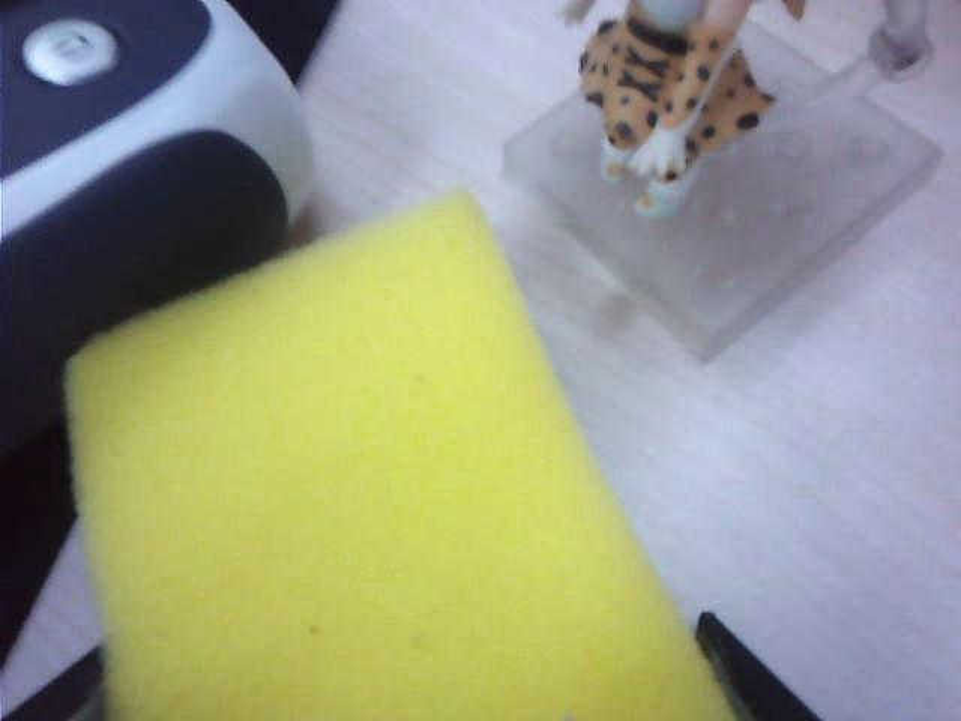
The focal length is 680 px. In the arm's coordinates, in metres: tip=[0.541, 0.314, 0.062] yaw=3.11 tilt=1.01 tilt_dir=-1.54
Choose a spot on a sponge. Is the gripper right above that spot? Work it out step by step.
Sponge: pixel (352, 517)
Going straight down, the gripper lands at: (425, 624)
Gap right in the image ≈ -0.007 m
Gap up in the image ≈ 0.012 m
Image right, in the arm's axes = (cos(yaw), sin(yaw)) = (cos(3.11), sin(3.11)) = (-1.000, 0.032)
Image up, in the arm's axes = (-sin(yaw), cos(yaw)) = (-0.032, -1.000)
Move = gap right · image right + gap up · image up = -0.007 · (-1.000, 0.032) + 0.012 · (-0.032, -1.000) = (0.007, -0.012) m
Target = tip + move = (0.541, 0.314) + (0.007, -0.012) = (0.548, 0.302) m
Distance to move = √(0.007² + (-0.012)²) = 0.014 m
Lined up (within 0.02 m)? 0.014 < 0.02, so yes
